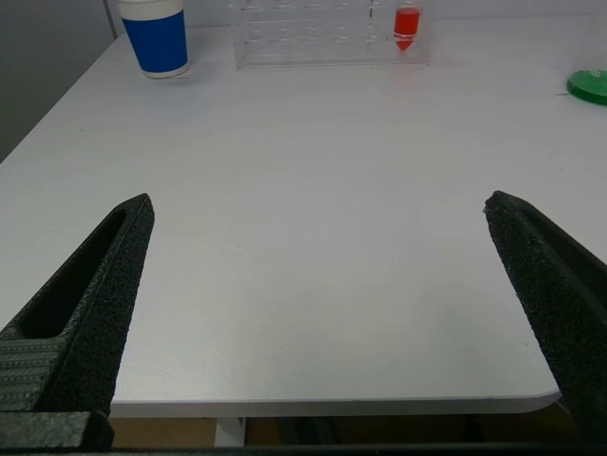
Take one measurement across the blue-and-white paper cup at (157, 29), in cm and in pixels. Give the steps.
Actual size ≈ 6.5 cm
Edges: (127, 32), (184, 28)
Size in the image = √((184 - 127)² + (32 - 28)²) = 57 px
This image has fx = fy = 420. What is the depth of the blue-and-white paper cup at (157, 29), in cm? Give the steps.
Depth = focal length × actual size / size in the image = 420 × 6.5 / 57 = 47.9 cm
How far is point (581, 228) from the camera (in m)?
0.290
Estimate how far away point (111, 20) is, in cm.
72.8
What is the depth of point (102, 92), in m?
0.488
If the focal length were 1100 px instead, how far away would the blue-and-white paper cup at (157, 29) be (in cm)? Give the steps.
Depth = focal length × actual size / size in the image = 1100 × 6.5 / 57 = 125.4 cm
